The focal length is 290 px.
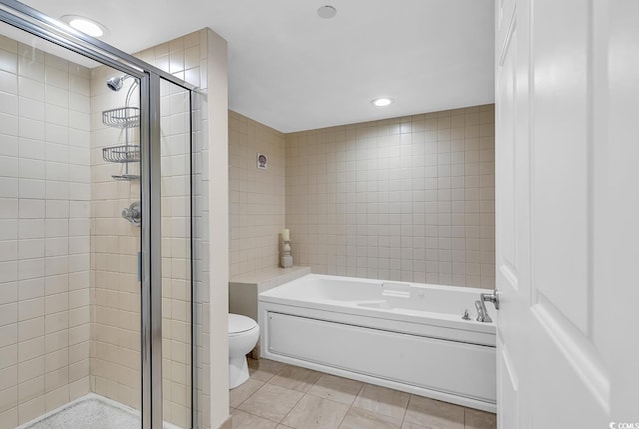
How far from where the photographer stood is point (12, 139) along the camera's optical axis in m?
1.42

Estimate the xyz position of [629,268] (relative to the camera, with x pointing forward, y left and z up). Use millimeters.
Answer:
(247, -262, -46)

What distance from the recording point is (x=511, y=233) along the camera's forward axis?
0.78 metres

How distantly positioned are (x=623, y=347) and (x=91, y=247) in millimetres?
2183

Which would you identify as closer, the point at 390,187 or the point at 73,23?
the point at 73,23

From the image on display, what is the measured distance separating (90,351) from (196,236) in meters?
0.95

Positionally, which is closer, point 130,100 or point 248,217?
point 130,100

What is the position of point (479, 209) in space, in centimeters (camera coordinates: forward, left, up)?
(288, -158, 5)

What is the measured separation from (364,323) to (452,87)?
2.09 m

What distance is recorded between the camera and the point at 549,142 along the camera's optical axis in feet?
1.49

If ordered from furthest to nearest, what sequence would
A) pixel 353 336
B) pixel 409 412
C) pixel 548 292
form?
1. pixel 353 336
2. pixel 409 412
3. pixel 548 292

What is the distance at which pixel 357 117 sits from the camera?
3.26 meters

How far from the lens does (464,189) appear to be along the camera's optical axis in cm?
294

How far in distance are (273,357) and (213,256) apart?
1.46m

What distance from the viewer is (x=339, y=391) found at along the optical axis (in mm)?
2182

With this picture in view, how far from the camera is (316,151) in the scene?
368 cm

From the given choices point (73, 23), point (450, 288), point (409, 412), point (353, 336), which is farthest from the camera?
point (450, 288)

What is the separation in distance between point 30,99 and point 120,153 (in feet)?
1.50

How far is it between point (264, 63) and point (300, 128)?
5.30 feet

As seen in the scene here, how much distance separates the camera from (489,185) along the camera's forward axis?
9.32 feet

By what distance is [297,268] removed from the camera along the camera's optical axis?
11.6ft

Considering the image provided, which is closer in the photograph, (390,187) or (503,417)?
(503,417)

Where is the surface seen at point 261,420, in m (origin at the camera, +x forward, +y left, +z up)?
(1.86, 0.37, -1.31)
